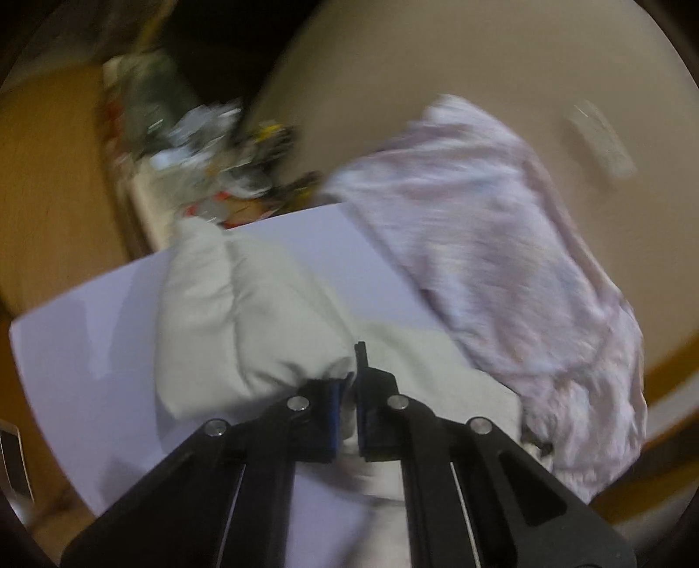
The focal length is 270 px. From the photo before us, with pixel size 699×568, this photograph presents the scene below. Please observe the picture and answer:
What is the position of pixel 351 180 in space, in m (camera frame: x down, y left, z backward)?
(-0.179, -0.005, -0.435)

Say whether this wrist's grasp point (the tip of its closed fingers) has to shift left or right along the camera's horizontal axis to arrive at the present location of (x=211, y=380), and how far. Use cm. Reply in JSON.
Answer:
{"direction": "left", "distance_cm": 7.0}

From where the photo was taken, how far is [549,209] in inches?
13.86

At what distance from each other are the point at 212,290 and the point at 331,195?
33.3 cm

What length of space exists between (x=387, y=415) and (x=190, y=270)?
13.1 centimetres

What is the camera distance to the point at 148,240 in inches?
21.04

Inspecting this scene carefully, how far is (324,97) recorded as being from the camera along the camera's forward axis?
22.96 inches

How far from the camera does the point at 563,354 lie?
1.256ft

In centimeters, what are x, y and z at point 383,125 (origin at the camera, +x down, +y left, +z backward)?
(-37.5, -8.2, -54.5)

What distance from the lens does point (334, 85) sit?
555 millimetres

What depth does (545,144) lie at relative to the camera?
377 mm

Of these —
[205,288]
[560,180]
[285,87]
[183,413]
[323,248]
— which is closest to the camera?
[183,413]

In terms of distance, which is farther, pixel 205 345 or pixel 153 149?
pixel 153 149

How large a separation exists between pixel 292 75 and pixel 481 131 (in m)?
0.57

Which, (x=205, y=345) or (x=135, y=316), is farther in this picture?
(x=135, y=316)

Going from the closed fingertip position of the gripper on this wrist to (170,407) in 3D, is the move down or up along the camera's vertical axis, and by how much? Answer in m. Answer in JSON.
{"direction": "down", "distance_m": 0.029}

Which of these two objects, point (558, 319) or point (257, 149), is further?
point (257, 149)

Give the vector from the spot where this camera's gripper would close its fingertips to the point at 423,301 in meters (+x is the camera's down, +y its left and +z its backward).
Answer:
(-0.010, -0.120, -0.288)

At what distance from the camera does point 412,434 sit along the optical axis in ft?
0.20

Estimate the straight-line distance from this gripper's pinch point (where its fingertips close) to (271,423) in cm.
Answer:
6.9

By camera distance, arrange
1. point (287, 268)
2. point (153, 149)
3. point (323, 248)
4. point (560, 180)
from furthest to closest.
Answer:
point (153, 149) → point (560, 180) → point (323, 248) → point (287, 268)

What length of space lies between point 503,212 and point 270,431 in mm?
431

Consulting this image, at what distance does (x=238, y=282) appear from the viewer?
0.15m

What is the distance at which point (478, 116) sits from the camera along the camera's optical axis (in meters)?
0.38

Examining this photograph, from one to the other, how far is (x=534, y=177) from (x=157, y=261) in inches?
21.59

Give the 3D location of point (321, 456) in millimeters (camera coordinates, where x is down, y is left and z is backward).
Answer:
(46, 7, -62)

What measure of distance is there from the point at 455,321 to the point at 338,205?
26.9 centimetres
